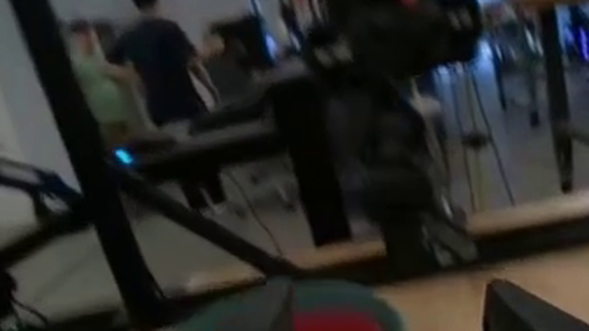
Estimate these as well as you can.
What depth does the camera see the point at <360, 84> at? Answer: 22.1 inches
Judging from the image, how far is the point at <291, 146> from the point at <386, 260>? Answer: 15.4 inches
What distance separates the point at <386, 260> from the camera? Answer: 29.2 inches
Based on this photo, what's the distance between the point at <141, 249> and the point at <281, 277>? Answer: 7.4 inches
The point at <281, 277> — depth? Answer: 29.2 inches
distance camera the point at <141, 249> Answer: 29.8 inches
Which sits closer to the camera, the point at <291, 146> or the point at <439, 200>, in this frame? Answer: the point at <439, 200>
